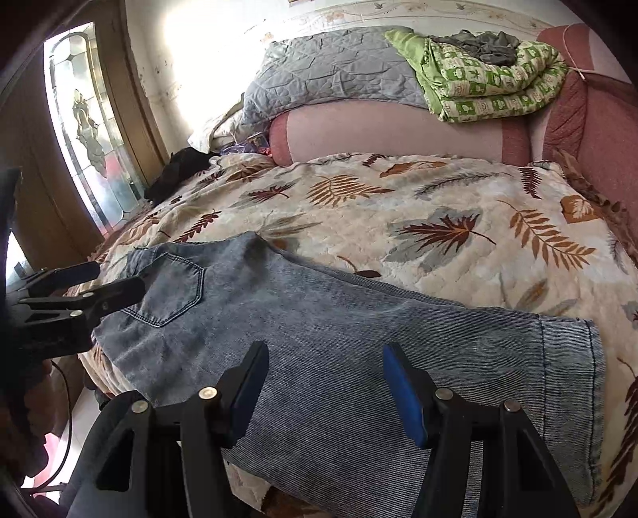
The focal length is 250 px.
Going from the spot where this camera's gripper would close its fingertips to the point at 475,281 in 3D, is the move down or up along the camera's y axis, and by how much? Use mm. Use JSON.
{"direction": "up", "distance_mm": 36}

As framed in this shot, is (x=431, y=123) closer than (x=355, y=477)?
No

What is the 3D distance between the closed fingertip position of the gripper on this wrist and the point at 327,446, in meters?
0.074

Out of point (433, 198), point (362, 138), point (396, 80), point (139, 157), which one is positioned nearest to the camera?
point (433, 198)

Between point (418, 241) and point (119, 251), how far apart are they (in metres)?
0.719

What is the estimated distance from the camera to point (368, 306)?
22.1cm

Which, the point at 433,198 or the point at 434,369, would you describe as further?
the point at 433,198

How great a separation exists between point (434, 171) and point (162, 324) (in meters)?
0.523

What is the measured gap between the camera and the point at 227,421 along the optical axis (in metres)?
0.066

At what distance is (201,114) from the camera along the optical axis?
3.085 feet

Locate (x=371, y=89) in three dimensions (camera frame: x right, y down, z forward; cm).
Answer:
(12.8, -50.9, 49.4)

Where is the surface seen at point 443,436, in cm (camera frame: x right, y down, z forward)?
(3.5, 4.5, 5.5)

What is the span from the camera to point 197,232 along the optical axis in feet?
1.469

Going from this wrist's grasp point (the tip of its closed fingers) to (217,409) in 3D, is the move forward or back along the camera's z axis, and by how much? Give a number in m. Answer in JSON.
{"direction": "back", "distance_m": 0.060}

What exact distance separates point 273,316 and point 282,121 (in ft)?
2.275

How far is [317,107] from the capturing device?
0.595 meters

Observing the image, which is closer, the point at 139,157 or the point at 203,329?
the point at 203,329

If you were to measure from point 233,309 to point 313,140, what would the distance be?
604 mm

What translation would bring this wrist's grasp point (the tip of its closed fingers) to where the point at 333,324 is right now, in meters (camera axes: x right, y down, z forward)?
(0.007, 0.000, 0.079)

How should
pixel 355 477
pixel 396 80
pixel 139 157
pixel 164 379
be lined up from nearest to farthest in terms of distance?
pixel 355 477
pixel 164 379
pixel 396 80
pixel 139 157

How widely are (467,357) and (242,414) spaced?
160mm

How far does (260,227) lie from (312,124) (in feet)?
1.429

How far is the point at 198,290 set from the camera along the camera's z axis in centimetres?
26.0

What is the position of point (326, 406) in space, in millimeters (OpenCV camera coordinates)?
(2, 89, 158)

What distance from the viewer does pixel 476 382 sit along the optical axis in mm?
135

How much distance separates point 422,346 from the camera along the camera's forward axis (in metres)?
0.174

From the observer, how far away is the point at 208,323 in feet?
0.746
